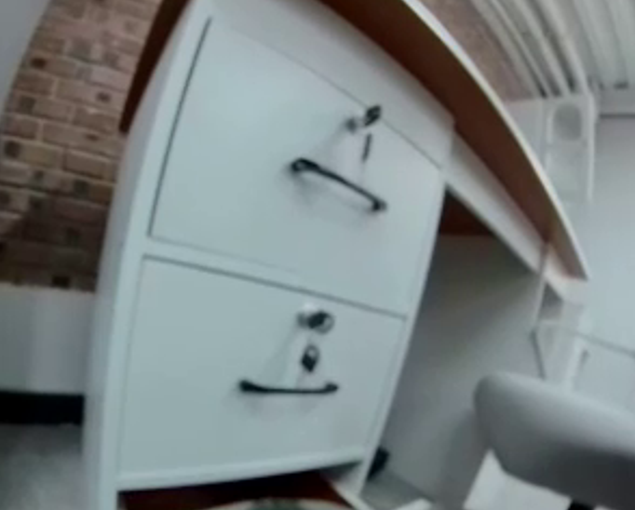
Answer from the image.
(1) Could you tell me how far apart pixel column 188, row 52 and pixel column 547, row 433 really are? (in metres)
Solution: The direct distance between pixel column 188, row 52 and pixel column 547, row 433 works out to 0.558 metres.
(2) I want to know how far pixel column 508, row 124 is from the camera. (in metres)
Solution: The z-distance from the camera to pixel column 508, row 124 is 0.392 metres.
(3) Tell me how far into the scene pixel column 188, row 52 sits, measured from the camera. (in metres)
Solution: The distance from the camera to pixel column 188, row 52 is 0.216 metres.
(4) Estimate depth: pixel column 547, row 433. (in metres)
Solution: Looking through the camera, pixel column 547, row 433 is about 0.353 metres away.
